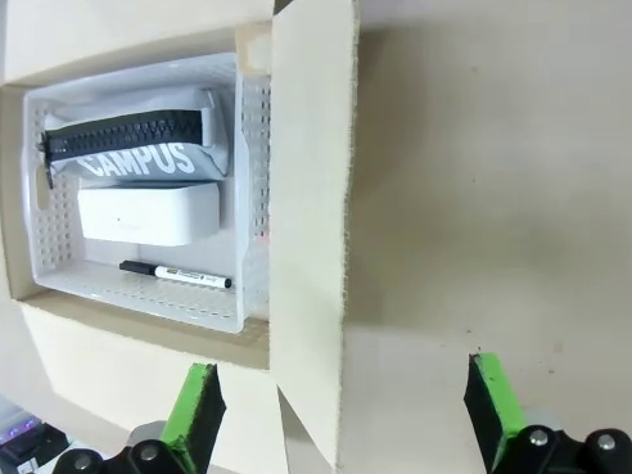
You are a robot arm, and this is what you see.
**Distance of the surface at column 528, row 338 from the lens?
[a] 34.5 centimetres [b] 64.0 centimetres**
[a]

**How far apart are the surface at column 388, row 176 and the surface at column 442, row 270 in real space, point to point?
[a] 2.6 centimetres [b] 8.7 centimetres [c] 4.8 centimetres**
[b]

**Give me the range from the camera to the surface at column 442, row 270.
[a] 19.8 centimetres [b] 5.8 centimetres [c] 10.8 centimetres [d] 36.5 centimetres**
[d]

